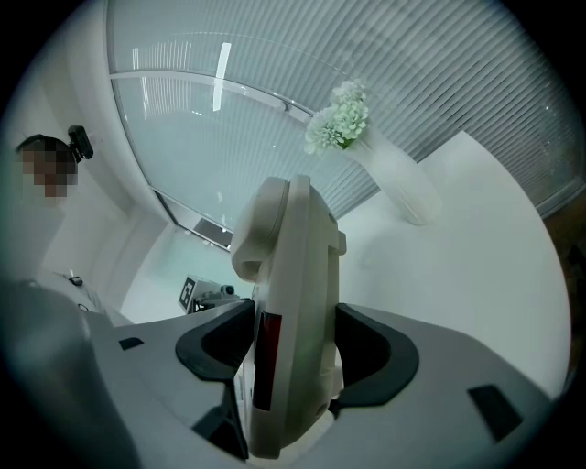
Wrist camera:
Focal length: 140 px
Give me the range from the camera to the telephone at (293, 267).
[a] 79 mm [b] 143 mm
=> [a] 79 mm
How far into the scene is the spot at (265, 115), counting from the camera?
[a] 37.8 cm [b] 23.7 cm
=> [a] 37.8 cm
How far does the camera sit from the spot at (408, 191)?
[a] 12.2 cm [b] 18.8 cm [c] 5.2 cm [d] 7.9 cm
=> [b] 18.8 cm
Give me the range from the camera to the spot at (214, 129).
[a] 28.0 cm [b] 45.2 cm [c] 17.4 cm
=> [b] 45.2 cm
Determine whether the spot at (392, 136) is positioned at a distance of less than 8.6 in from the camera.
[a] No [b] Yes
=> [a] No
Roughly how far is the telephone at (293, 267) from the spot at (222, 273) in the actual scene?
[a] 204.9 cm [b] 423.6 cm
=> [a] 204.9 cm
